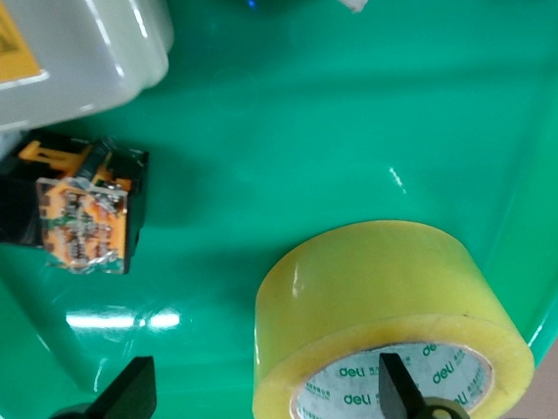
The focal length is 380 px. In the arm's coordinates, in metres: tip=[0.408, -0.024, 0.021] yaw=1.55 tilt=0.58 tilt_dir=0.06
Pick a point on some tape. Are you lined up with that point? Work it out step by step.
Tape: at (364, 290)
Where the gripper would land: (269, 362)
Offset right in the image ≈ 0.036 m
Offset up in the image ≈ 0.049 m
Image right, in the arm's axes = (cos(yaw), sin(yaw)) = (cos(1.55), sin(1.55)) = (0.021, 1.000)
Image up, in the arm's axes = (-sin(yaw), cos(yaw)) = (-1.000, 0.021)
Move = offset right × image right + offset up × image up = 0.036 × (0.021, 1.000) + 0.049 × (-1.000, 0.021) = (-0.048, 0.037) m
Goal = tip + move = (0.408, -0.024) + (-0.048, 0.037) = (0.360, 0.013) m
Length of the move = √((-0.048)² + 0.037²) = 0.061 m
Lined up (within 0.02 m)? 0.061 ≥ 0.02, so no
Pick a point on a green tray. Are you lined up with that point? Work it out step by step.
Green tray: at (439, 107)
Where the gripper would land: (269, 362)
Offset right in the image ≈ 0.063 m
Offset up in the image ≈ 0.100 m
Image right, in the arm's axes = (cos(yaw), sin(yaw)) = (cos(1.55), sin(1.55)) = (0.021, 1.000)
Image up, in the arm's axes = (-sin(yaw), cos(yaw)) = (-1.000, 0.021)
Move = offset right × image right + offset up × image up = 0.063 × (0.021, 1.000) + 0.100 × (-1.000, 0.021) = (-0.099, 0.065) m
Goal = tip + move = (0.408, -0.024) + (-0.099, 0.065) = (0.309, 0.041) m
Length of the move = √((-0.099)² + 0.065²) = 0.118 m
Lined up (within 0.02 m)? 0.118 ≥ 0.02, so no
